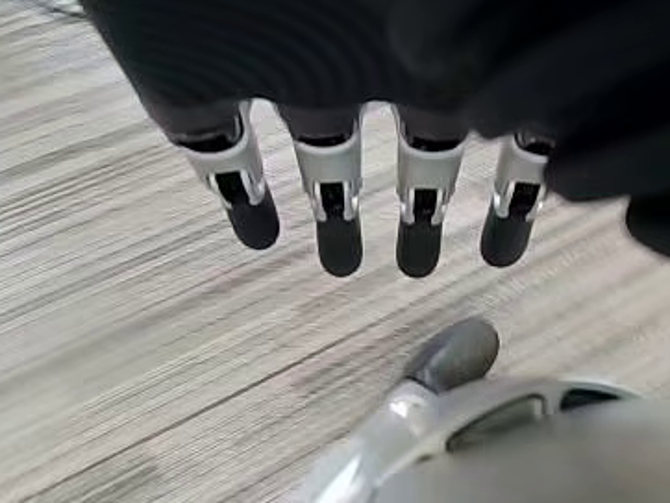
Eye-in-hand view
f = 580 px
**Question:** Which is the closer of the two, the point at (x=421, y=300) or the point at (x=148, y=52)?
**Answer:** point at (x=148, y=52)

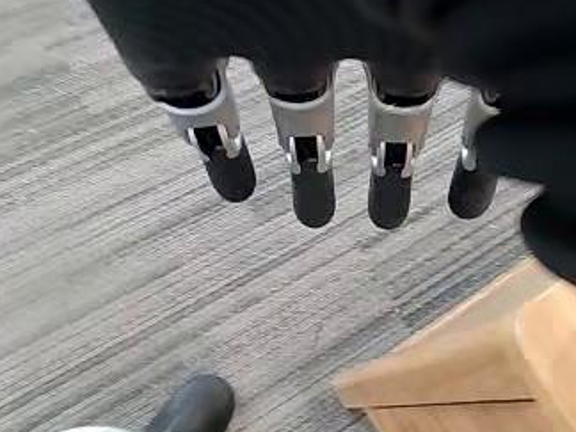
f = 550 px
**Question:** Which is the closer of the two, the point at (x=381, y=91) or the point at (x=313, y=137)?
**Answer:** point at (x=381, y=91)

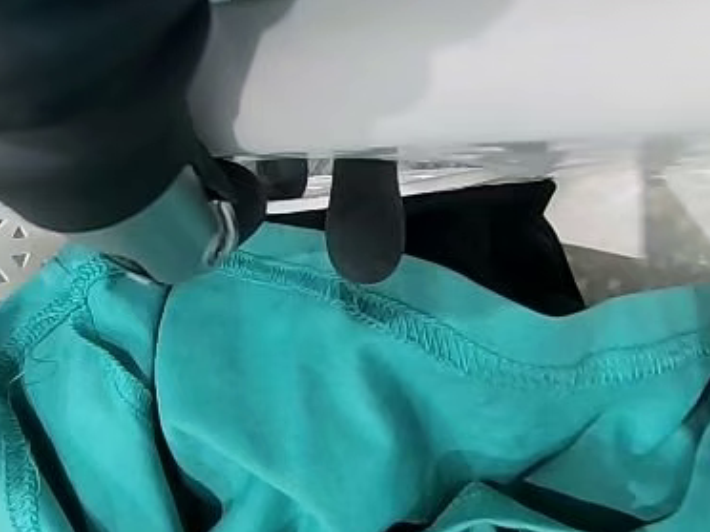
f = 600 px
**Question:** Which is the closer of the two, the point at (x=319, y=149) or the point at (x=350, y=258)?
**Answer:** point at (x=319, y=149)

